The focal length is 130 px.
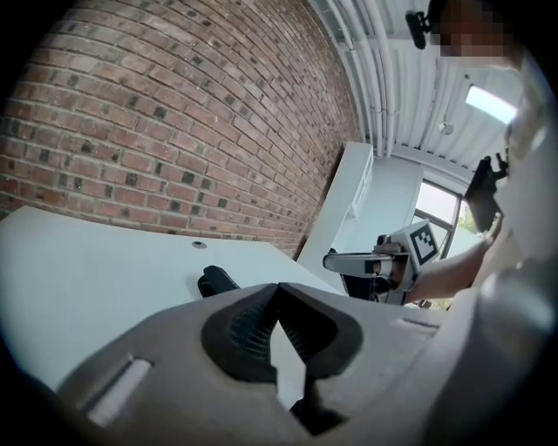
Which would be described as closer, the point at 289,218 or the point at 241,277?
the point at 241,277

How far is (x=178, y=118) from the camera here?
308 millimetres

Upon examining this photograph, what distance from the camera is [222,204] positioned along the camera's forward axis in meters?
0.578

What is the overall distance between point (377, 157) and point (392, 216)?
1104 millimetres

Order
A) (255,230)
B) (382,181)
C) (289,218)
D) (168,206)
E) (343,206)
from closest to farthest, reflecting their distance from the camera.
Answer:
(168,206), (255,230), (289,218), (343,206), (382,181)

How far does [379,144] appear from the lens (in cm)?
157.7

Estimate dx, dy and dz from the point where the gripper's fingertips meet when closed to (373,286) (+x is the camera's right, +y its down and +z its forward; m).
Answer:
(0.161, 0.062, 0.082)

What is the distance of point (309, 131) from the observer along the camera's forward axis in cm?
80.1

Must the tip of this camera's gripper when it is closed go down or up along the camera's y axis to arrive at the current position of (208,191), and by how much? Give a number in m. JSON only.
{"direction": "up", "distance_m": 0.182}

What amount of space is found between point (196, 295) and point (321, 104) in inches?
49.89

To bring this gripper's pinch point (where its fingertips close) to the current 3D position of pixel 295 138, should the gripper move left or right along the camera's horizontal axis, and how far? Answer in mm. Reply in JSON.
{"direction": "right", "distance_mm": 91}

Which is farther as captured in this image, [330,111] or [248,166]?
[330,111]

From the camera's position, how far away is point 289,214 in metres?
1.004

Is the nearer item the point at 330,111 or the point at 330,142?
the point at 330,111

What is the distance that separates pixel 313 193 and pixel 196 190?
3.133ft

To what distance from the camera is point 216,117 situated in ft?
1.299

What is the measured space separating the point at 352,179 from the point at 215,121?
46.03 inches

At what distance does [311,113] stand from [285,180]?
0.517 m

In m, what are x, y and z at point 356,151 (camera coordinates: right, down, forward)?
(0.769, -0.707, 1.113)

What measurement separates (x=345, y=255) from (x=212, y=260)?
16.41 inches

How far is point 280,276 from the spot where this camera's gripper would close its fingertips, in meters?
0.443

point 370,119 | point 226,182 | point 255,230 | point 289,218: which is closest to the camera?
point 226,182

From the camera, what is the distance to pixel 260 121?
0.529 meters

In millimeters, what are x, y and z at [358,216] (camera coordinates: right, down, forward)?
(1316, -87, 1980)

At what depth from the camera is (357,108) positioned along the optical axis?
4.028ft

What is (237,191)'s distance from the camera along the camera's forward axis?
0.608 m

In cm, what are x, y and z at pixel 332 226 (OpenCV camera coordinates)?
(49.8, 4.9, 117.3)
